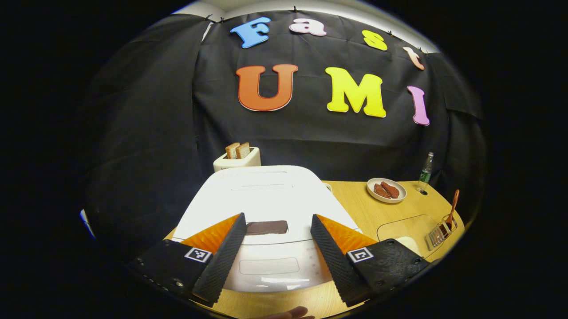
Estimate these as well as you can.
farther from camera: the spot at pixel column 380, row 72 or the spot at pixel column 345, row 219? the spot at pixel column 380, row 72
What's the camera's distance to the spot at pixel column 316, row 134, in m? 0.633 m
In this image, which is closer: the spot at pixel column 389, row 196 or the spot at pixel column 395, row 147? the spot at pixel column 389, row 196
What's the distance to the spot at pixel column 354, row 158 from the camera position, in m? 0.658 m
